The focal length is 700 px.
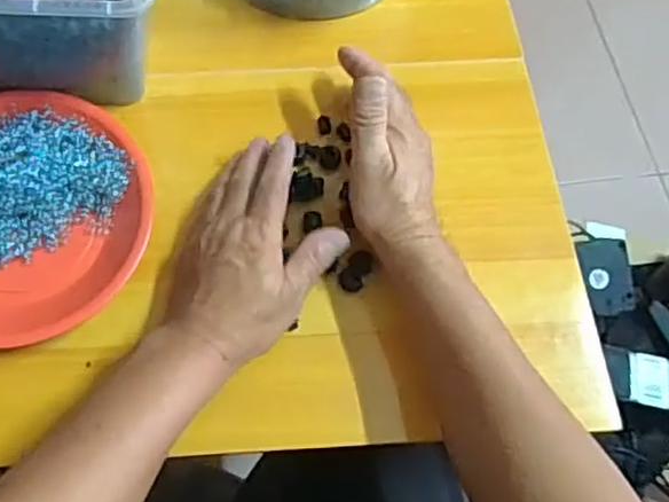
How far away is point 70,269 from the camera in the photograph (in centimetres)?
48.6

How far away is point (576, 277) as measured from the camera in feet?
1.774

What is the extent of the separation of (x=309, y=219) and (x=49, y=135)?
204mm

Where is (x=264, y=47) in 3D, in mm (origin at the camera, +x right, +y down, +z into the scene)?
(-63, -173, 583)

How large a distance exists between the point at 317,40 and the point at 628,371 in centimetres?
47.0

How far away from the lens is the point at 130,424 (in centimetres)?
37.6

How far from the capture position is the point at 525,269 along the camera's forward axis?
54.5 cm

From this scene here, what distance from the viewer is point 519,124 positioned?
0.587 metres

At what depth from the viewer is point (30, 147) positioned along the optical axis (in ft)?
1.592

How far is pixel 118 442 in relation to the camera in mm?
367

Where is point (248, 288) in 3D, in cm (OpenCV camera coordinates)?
(-5.8, 2.3, 44.4)

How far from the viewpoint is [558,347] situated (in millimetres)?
529

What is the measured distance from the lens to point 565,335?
0.530 metres

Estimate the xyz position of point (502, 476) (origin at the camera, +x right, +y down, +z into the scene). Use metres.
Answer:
(0.086, 0.120, 0.403)
